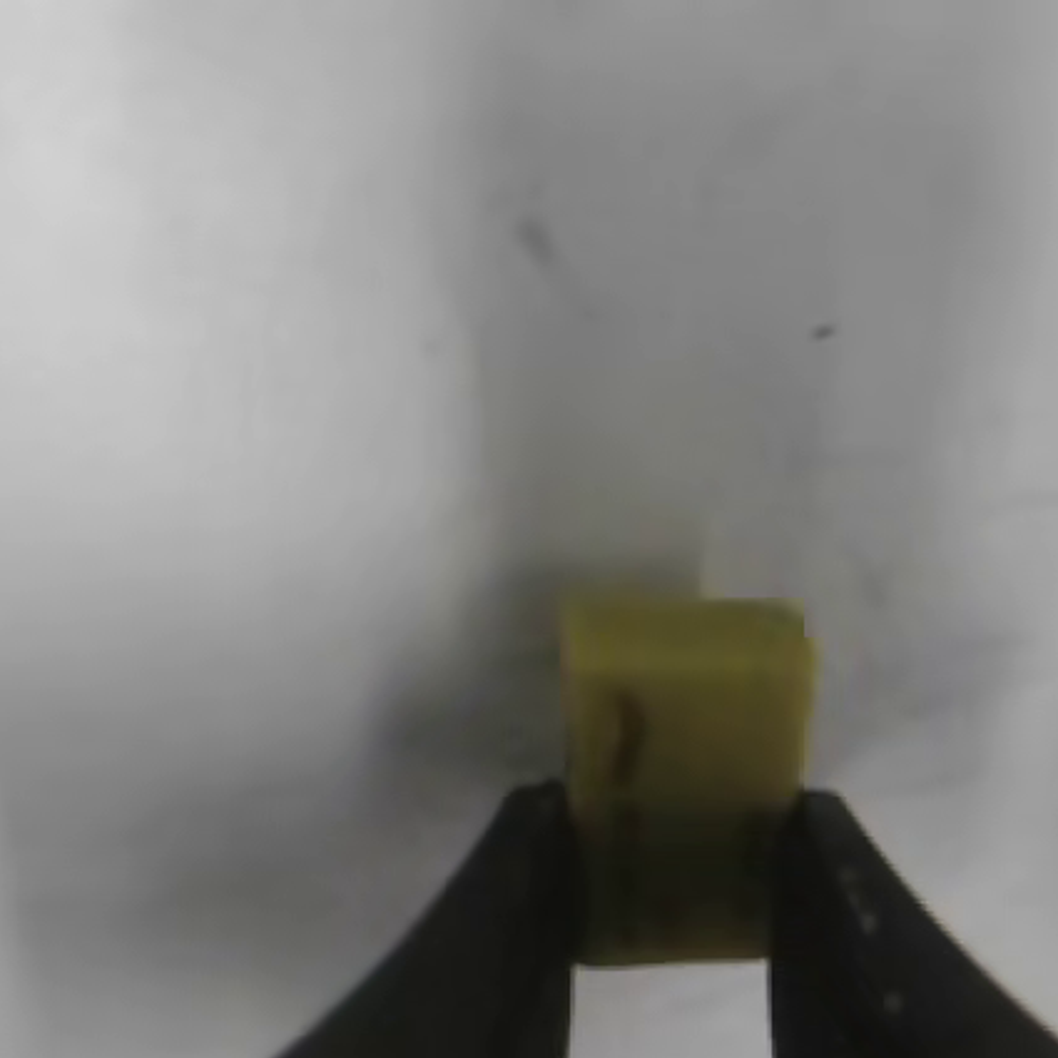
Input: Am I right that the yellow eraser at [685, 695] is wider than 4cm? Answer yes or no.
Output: no
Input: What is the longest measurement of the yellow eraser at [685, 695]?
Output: Taking its longest dimension, the yellow eraser at [685, 695] measures about 3.5cm.
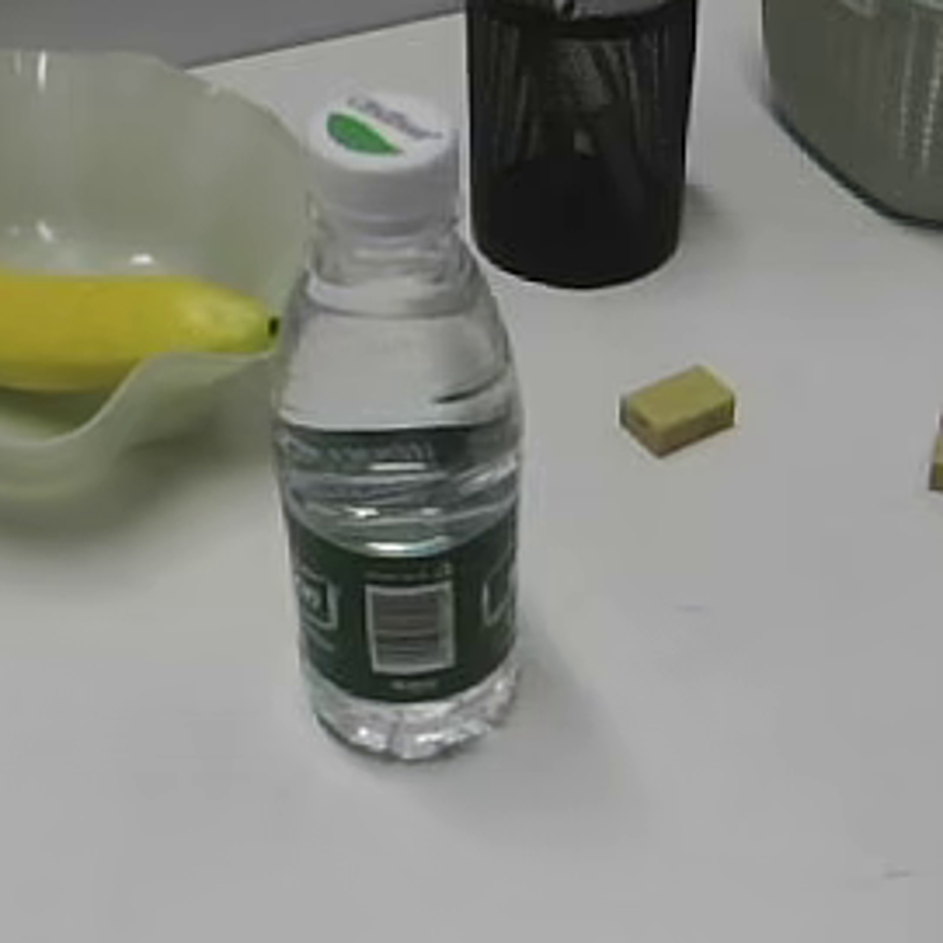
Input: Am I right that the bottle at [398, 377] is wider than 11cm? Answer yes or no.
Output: no
